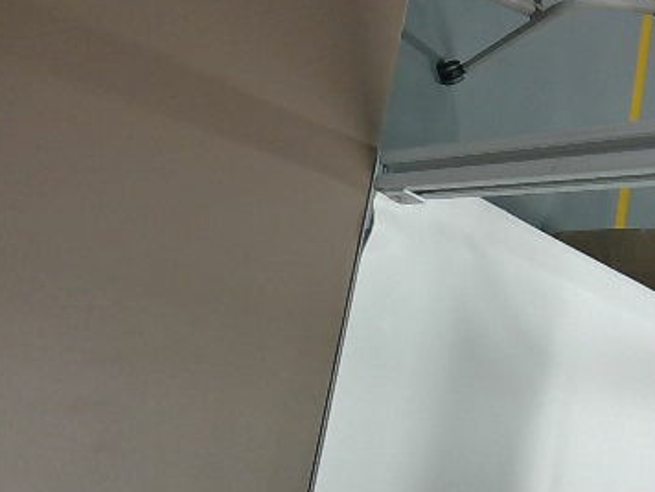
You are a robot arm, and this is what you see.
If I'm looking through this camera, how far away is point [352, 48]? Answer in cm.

56.7

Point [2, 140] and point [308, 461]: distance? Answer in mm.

264

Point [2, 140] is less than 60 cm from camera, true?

yes

